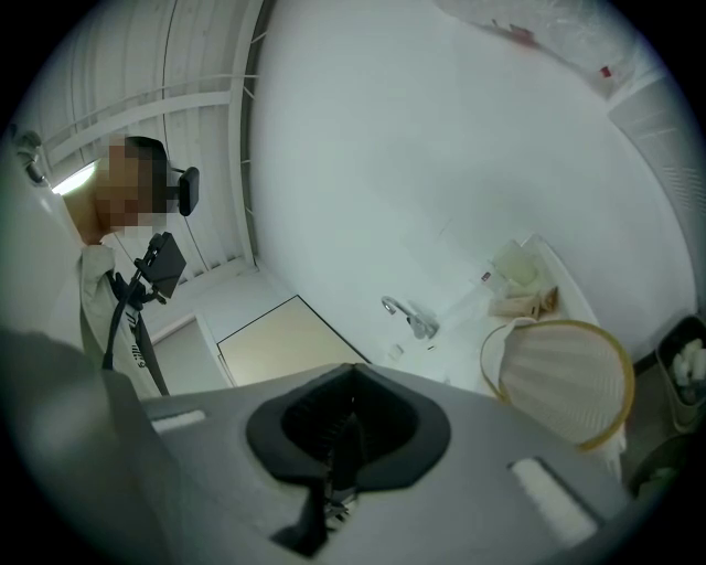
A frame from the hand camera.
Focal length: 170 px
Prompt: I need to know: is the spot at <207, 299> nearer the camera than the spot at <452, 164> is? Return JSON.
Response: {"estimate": false}

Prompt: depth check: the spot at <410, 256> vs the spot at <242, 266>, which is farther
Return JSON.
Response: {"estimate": "spot at <242, 266>"}

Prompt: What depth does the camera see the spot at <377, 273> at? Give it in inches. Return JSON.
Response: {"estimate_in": 30.2}

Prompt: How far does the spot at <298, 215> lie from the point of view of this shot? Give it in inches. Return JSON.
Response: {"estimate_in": 39.2}

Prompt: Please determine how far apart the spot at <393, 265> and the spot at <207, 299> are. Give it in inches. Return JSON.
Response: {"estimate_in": 87.4}

